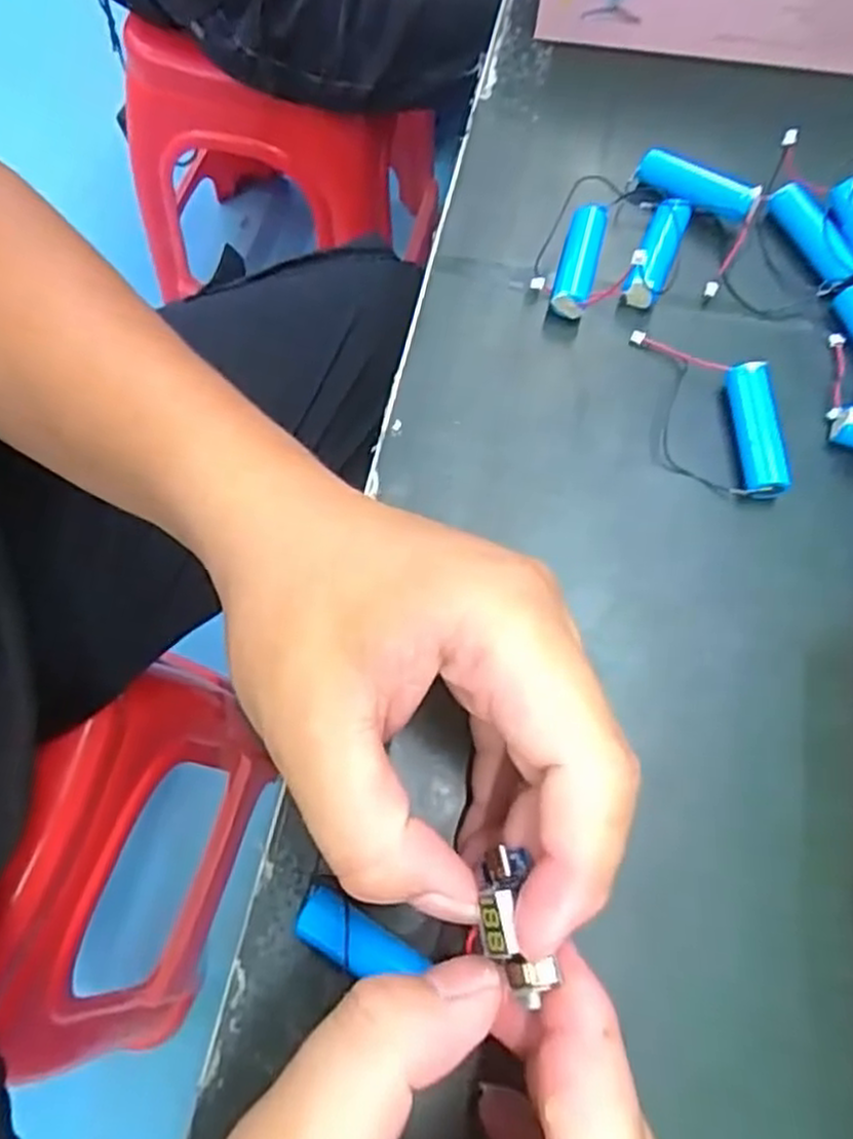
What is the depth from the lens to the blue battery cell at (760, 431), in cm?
27.8
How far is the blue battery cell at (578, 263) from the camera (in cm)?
30.8
